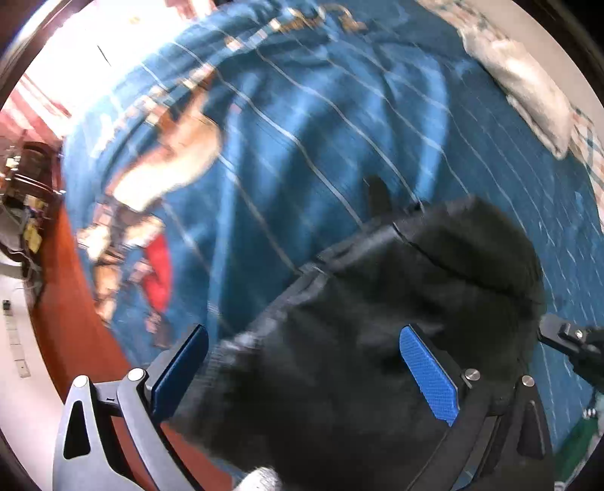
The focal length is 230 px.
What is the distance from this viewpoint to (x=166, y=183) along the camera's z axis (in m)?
0.21

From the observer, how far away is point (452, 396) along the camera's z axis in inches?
2.16

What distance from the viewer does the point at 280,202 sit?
8.24 inches

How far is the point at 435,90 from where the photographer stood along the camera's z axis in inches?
8.33

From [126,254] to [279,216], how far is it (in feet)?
0.58

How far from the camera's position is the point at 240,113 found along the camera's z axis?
221 millimetres

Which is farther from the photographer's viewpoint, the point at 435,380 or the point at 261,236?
the point at 261,236

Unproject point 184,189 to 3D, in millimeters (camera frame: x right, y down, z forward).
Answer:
(-124, -67, 209)

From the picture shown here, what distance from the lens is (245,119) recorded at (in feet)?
0.72

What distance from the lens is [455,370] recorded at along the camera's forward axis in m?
0.07

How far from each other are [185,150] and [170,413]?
0.814 ft

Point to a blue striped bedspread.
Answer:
(340, 132)

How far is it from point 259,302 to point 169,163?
0.18 metres

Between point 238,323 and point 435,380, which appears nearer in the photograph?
point 435,380

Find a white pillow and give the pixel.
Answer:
(529,86)

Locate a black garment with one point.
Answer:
[378,302]

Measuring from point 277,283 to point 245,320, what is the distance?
0.04 metres

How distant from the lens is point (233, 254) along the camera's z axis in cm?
20.1

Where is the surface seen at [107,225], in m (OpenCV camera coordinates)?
(-0.237, -0.035, 0.201)
